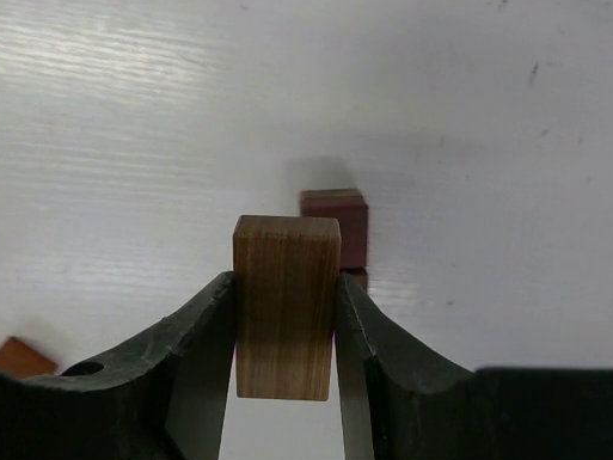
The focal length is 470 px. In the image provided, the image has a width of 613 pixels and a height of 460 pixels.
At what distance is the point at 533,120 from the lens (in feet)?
0.75

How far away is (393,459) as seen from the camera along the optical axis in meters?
0.06

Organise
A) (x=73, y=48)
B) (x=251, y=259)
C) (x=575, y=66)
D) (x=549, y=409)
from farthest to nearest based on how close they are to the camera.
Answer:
(x=575, y=66) → (x=73, y=48) → (x=251, y=259) → (x=549, y=409)

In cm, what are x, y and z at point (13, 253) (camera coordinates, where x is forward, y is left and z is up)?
(22.7, 14.4, -1.2)

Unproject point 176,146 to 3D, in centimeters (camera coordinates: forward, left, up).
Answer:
(21.7, 6.1, 3.9)

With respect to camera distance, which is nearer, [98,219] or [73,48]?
[73,48]

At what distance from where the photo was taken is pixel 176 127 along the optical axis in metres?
0.21

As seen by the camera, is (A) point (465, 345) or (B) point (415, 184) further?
(A) point (465, 345)

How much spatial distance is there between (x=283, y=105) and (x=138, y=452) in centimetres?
17.6

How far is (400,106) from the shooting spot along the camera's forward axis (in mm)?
220

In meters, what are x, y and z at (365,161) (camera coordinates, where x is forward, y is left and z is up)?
(0.227, -0.028, 0.033)

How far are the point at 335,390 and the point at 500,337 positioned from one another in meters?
0.10

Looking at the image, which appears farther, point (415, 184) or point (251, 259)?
point (415, 184)

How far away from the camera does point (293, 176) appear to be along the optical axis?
0.23 meters

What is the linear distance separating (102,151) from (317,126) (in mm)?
100

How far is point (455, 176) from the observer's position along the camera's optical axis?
233 millimetres

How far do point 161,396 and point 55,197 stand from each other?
18.2 cm

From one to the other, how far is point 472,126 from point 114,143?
0.17 metres

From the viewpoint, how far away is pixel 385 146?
225mm

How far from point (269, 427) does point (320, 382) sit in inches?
5.55

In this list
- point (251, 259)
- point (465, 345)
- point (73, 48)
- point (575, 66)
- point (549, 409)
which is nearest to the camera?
point (549, 409)

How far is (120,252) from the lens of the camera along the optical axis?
0.23 meters

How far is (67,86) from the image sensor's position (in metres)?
0.20
